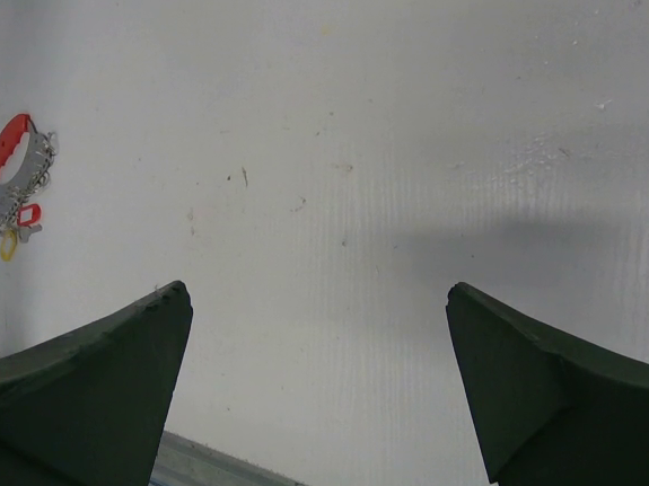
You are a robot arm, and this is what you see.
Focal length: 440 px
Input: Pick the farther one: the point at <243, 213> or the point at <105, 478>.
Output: point at <243, 213>
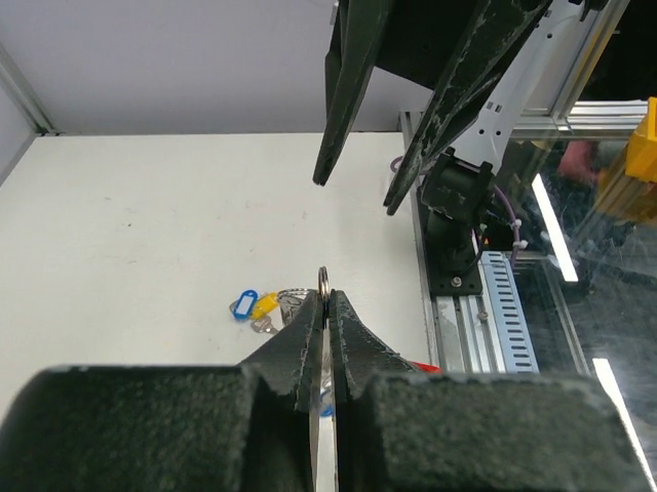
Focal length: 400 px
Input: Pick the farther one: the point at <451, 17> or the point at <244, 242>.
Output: point at <244, 242>
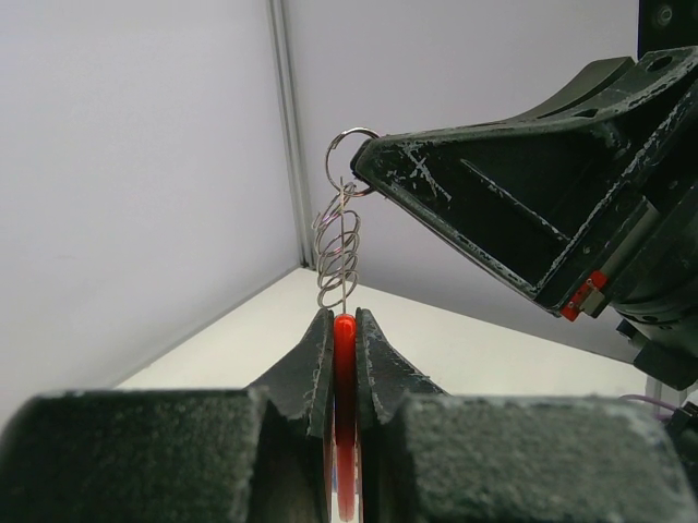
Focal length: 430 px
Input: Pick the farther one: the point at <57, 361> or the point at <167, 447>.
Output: point at <57, 361>
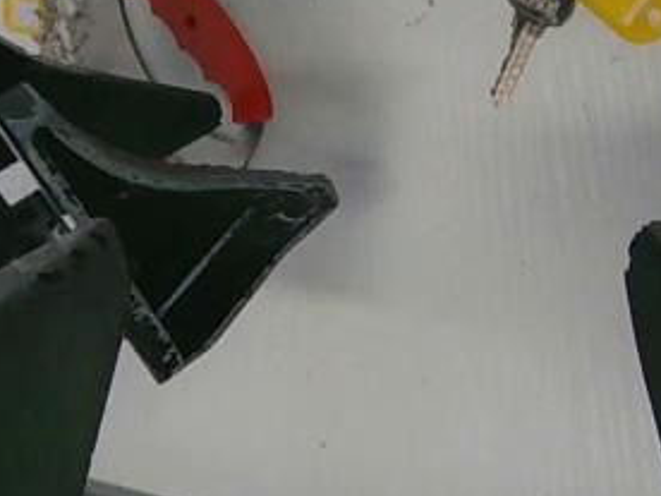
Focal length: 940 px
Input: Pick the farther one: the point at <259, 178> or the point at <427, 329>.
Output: point at <427, 329>
